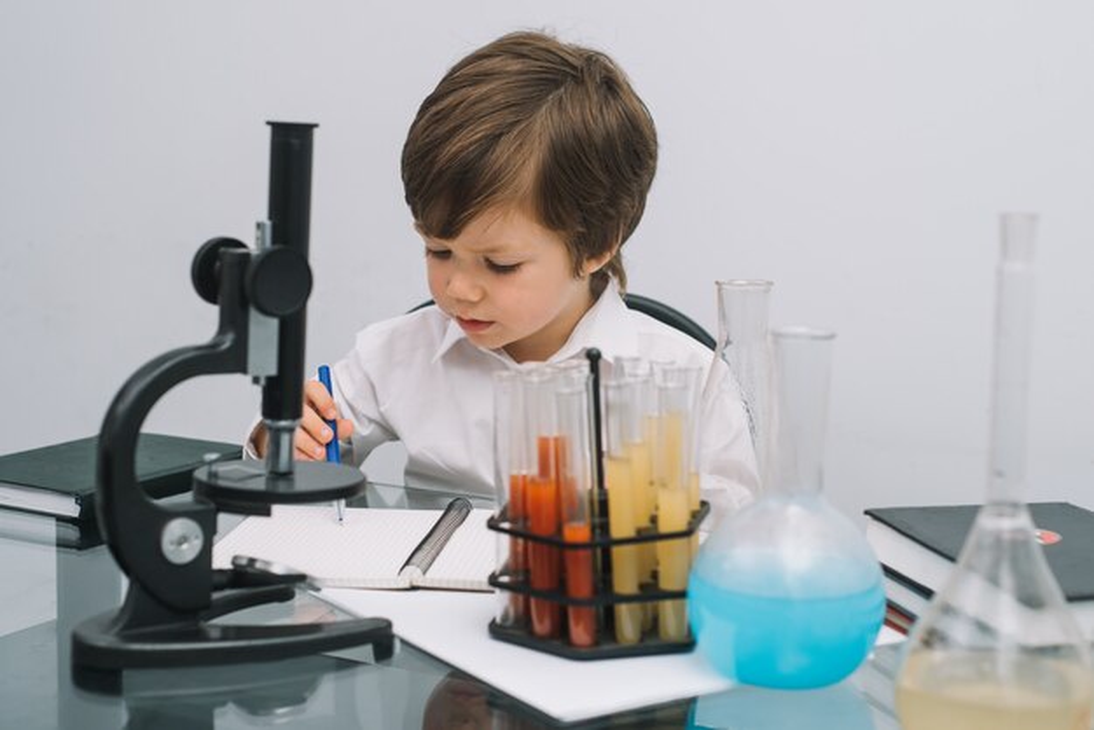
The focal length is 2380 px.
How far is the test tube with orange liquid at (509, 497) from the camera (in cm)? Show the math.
Opposite edges: (510, 368), (509, 626)
True span ≈ 14.2 cm
Apparent span = √((510 - 509)² + (626 - 368)²) = 258 px
Distance = focal length · true span / apparent span = 2380 · 14.2 / 258 = 131.0 cm
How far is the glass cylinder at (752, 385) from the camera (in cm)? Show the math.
Opposite edges: (762, 280), (758, 479)
True span ≈ 12.4 cm
Apparent span = √((762 - 758)² + (479 - 280)²) = 199 px
Distance = focal length · true span / apparent span = 2380 · 12.4 / 199 = 148.3 cm
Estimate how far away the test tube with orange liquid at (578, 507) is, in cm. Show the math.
Opposite edges: (571, 369), (582, 647)
True span ≈ 15.2 cm
Apparent span = √((582 - 571)² + (647 - 369)²) = 278 px
Distance = focal length · true span / apparent span = 2380 · 15.2 / 278 = 130.1 cm
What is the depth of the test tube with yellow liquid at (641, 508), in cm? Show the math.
Opposite edges: (622, 357), (649, 623)
True span ≈ 14.7 cm
Apparent span = √((649 - 622)² + (623 - 357)²) = 267 px
Distance = focal length · true span / apparent span = 2380 · 14.7 / 267 = 131.0 cm
